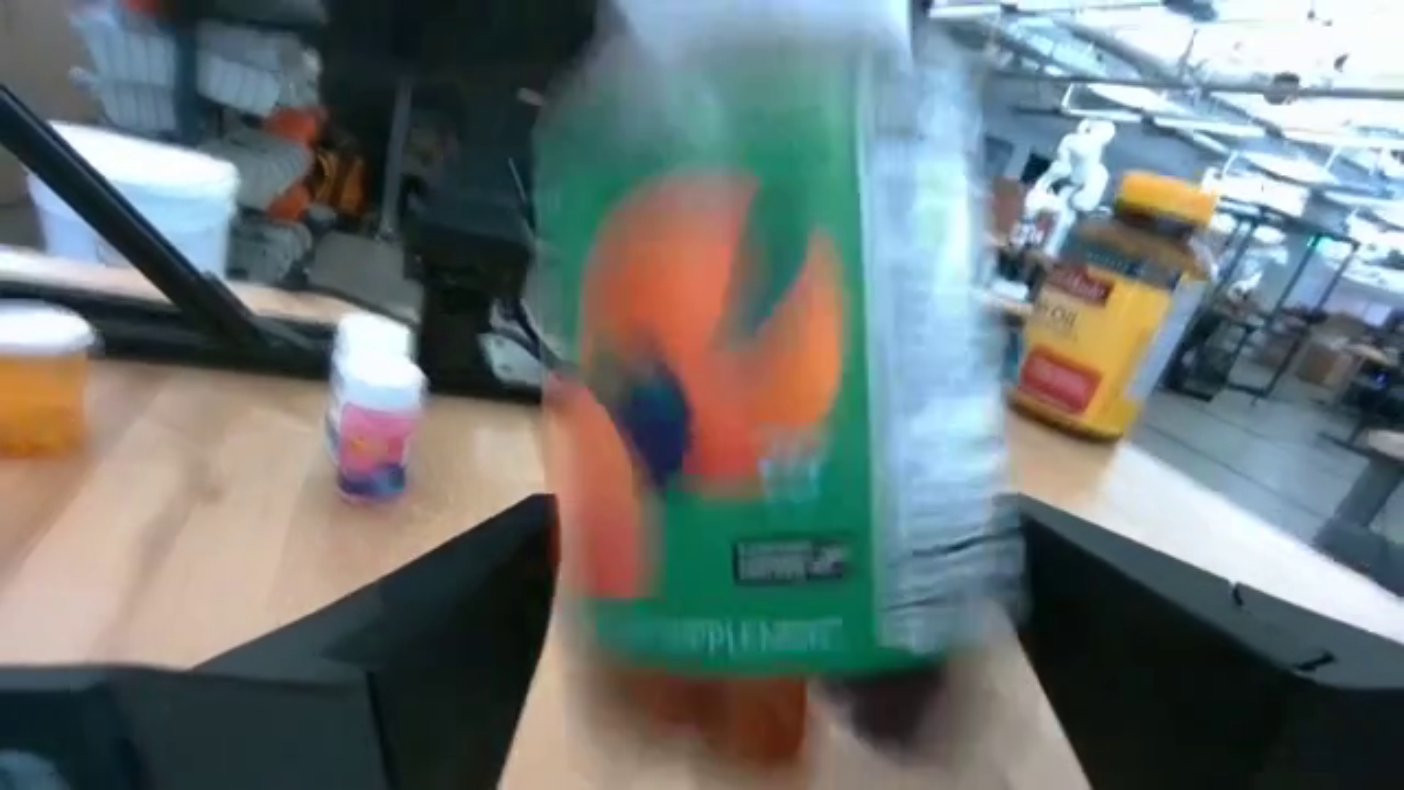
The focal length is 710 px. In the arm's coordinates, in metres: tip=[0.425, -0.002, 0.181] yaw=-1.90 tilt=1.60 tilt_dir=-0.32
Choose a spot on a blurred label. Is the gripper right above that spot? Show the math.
Blurred label: pixel (766, 376)
Going straight down, the gripper lands: below the picture
Error right in the picture ≈ -0.011 m
Error up in the picture ≈ -0.021 m (as if seen from straight overhead; perspective puts the point's pixel above the landing spot)
Picture right, in the arm's axes = (cos(yaw), sin(yaw)) = (cos(-1.90), sin(-1.90)) = (-0.323, -0.946)
Picture up, in the arm's axes = (-sin(yaw), cos(yaw)) = (0.946, -0.323)
Move = error right · picture right + error up · picture up = -0.011 · (-0.323, -0.946) + (-0.021) · (0.946, -0.323) = (-0.016, 0.017) m
Goal = tip + move = (0.425, -0.002) + (-0.016, 0.017) = (0.409, 0.015) m
Length of the move = √((-0.016)² + 0.017²) = 0.023 m
Lined up (within 0.02 m)? 0.023 ≥ 0.02, so no
